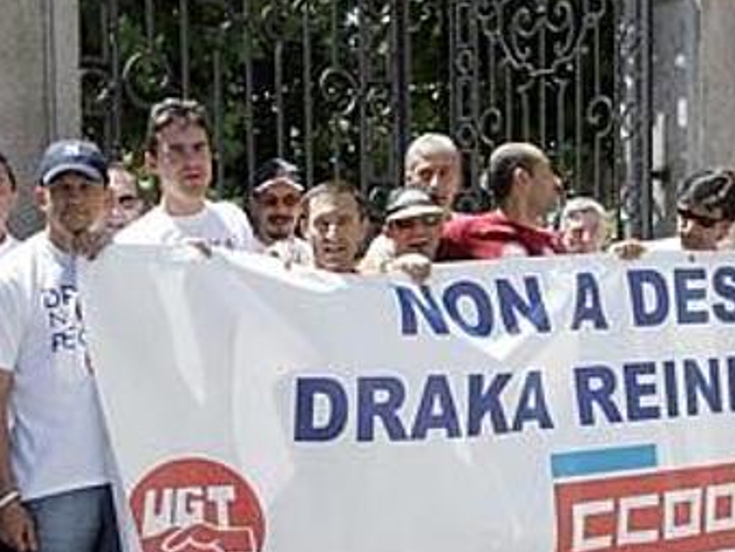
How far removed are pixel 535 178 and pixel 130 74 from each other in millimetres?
2106

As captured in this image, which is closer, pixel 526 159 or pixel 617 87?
pixel 526 159

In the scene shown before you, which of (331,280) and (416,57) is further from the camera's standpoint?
(416,57)

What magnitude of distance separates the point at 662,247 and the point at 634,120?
3.21m

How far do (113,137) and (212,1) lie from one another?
0.75 m

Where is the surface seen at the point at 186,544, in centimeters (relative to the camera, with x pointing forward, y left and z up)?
(413, 47, -70)

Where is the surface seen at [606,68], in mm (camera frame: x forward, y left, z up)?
(8543, -1289, 1119)

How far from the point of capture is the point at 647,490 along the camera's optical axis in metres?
4.82

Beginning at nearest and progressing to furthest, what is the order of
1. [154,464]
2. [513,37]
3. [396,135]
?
[154,464], [396,135], [513,37]

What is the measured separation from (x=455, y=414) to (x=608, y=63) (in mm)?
4404

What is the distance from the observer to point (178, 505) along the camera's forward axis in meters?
4.12

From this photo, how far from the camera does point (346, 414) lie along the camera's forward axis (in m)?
4.40

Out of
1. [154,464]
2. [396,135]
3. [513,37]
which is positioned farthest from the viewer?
[513,37]

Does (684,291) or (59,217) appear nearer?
(59,217)

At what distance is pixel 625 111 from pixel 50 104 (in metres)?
3.54

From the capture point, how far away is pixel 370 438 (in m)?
4.42

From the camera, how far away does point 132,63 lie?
248 inches

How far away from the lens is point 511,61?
8.58 meters

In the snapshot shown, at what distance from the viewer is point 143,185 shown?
6.88 meters

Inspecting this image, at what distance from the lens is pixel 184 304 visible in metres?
4.22

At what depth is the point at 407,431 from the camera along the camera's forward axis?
176 inches

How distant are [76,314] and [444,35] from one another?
223 inches

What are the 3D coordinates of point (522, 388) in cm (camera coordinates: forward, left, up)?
(464, -45, -33)
